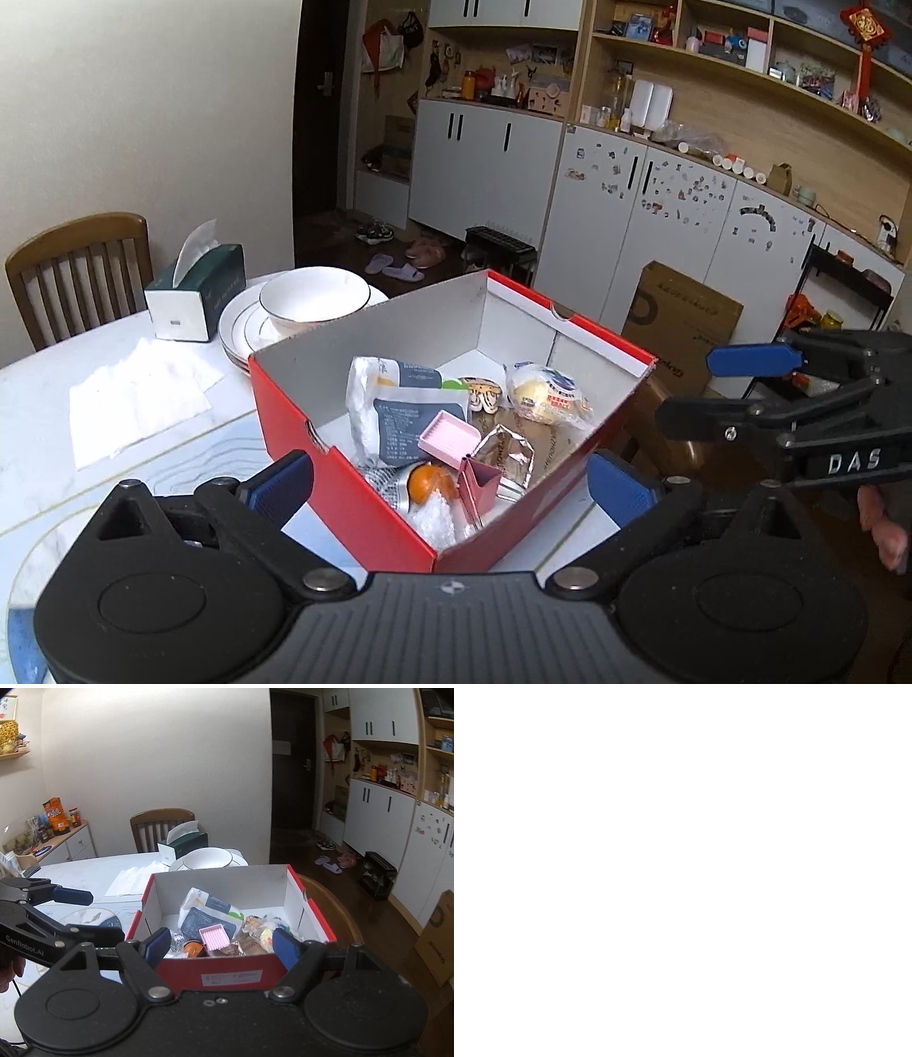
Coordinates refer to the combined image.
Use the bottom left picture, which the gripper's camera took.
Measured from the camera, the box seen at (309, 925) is 31 centimetres away.
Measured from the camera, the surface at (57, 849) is 92 centimetres away.
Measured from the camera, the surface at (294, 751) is 239 centimetres away.
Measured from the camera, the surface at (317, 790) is 266 centimetres away.
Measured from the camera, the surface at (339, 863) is 209 centimetres away.
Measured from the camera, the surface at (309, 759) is 245 centimetres away.
